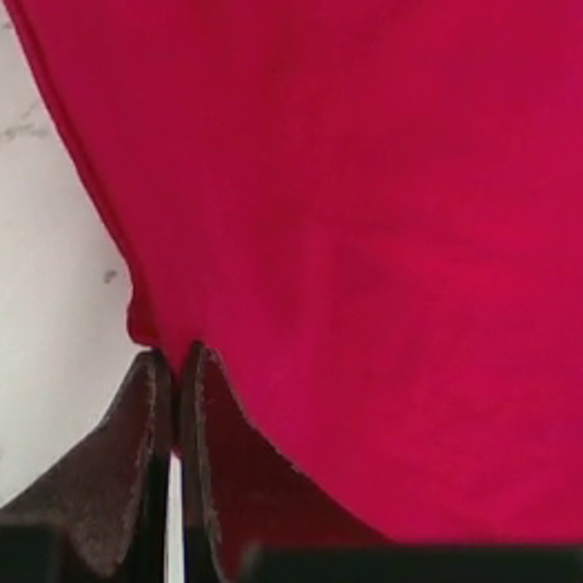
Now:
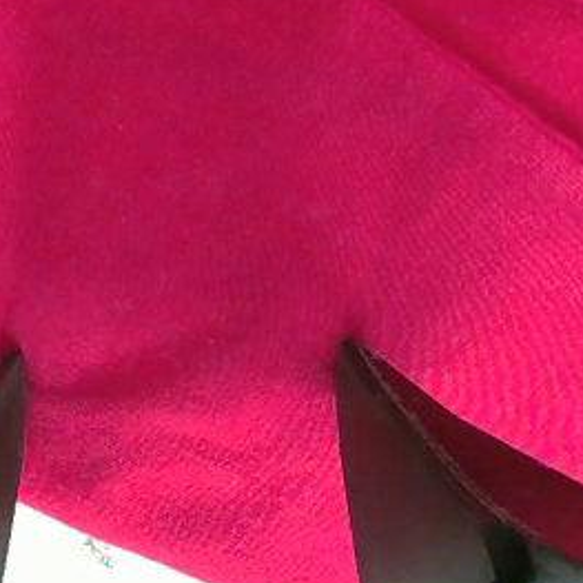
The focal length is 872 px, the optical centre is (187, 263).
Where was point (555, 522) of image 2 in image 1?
on the gripper
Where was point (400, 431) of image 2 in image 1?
on the gripper
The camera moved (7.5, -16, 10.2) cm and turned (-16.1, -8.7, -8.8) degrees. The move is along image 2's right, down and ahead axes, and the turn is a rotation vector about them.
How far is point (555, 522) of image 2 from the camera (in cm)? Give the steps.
In image 1: it moves with the camera, so can't triangulate
Depth by eye ≈ 7.7 cm
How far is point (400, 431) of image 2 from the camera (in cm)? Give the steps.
In image 1: it moves with the camera, so can't triangulate
Depth by eye ≈ 10.6 cm
